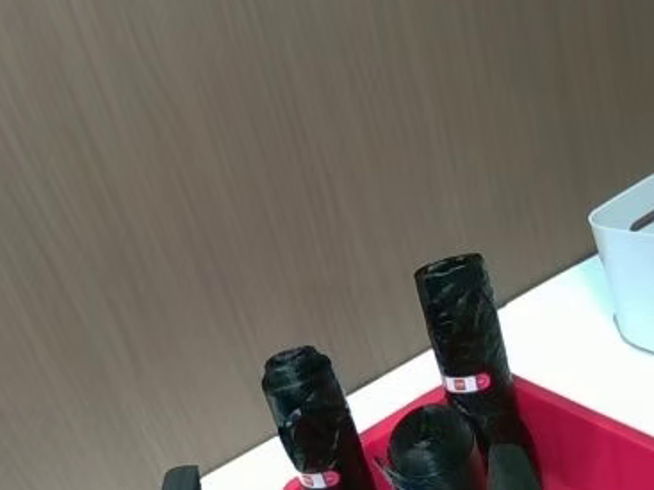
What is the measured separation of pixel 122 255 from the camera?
539 mm

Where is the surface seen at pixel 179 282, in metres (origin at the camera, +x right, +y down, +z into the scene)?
(-0.119, 0.030, 0.564)

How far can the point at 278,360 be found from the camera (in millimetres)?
401

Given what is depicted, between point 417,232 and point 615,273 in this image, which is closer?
point 615,273

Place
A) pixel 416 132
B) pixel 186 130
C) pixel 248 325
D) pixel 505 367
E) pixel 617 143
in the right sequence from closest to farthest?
pixel 505 367 → pixel 186 130 → pixel 248 325 → pixel 416 132 → pixel 617 143

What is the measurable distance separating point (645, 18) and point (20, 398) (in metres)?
0.71

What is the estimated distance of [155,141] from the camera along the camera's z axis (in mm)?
537

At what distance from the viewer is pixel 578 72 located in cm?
71.6

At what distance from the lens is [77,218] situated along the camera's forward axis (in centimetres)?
52.0

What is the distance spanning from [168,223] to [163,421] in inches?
6.48

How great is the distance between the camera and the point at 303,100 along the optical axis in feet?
1.92

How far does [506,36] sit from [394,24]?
12.5 cm

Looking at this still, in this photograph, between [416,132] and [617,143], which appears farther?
[617,143]

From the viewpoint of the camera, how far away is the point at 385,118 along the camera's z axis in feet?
2.05

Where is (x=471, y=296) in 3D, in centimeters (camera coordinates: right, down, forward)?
(8.9, 3.2, 43.4)

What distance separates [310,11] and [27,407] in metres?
0.38

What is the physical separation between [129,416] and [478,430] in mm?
280

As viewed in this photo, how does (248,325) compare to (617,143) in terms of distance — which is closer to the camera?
(248,325)

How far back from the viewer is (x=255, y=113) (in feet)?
1.87

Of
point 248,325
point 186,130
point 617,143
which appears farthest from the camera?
point 617,143

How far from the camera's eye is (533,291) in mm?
741

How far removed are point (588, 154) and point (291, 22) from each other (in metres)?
0.36

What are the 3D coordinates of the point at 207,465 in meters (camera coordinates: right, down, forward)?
(-0.103, 0.191, 0.603)
